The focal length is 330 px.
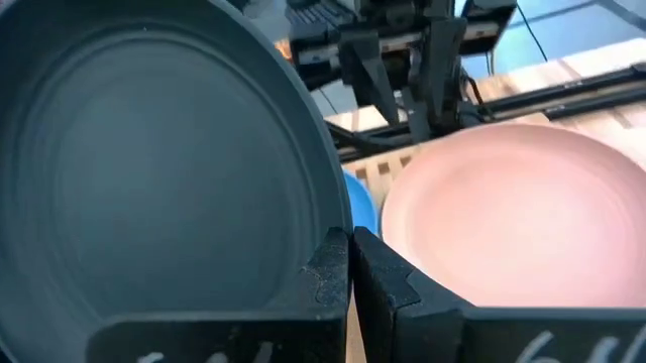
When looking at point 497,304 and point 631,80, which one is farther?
point 631,80

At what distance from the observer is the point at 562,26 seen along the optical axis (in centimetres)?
227.7

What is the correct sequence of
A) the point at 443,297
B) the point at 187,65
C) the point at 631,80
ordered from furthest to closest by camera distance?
1. the point at 631,80
2. the point at 187,65
3. the point at 443,297

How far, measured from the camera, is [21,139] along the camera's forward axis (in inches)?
5.56

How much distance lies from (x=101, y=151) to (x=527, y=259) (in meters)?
0.29

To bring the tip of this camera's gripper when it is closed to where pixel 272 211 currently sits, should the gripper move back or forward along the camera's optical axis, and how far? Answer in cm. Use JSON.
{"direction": "forward", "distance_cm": 2.2}

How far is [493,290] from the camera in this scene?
24.8cm

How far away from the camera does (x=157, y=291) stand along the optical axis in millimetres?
141

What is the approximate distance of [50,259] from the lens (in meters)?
0.15

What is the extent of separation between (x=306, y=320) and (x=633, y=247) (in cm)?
30.6

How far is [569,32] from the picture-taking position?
220.4 centimetres

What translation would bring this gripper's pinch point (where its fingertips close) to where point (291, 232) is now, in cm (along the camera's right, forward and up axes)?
(-2.2, 2.0, -0.1)

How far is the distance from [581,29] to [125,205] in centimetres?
295.4

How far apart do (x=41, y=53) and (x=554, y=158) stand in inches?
14.06

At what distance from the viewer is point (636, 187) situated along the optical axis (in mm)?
247

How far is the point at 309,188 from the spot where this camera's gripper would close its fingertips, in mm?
27

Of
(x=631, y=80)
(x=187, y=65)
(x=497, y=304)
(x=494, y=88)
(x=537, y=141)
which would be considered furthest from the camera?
(x=494, y=88)

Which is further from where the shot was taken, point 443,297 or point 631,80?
point 631,80

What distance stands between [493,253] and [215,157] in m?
0.24

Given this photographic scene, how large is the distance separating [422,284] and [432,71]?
10.01 inches

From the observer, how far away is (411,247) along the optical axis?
0.945 ft

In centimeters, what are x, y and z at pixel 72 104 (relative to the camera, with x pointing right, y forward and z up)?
(-10.4, 13.7, 3.3)

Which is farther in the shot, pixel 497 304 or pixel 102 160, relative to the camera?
pixel 497 304

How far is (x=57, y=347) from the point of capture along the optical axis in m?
0.15

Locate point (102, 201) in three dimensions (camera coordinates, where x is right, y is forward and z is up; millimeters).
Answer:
(-94, 141, -8)

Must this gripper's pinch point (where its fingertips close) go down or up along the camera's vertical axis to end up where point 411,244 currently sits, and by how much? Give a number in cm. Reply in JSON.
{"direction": "down", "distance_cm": 3.6}

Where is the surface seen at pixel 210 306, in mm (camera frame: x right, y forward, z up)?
(-45, 136, -51)
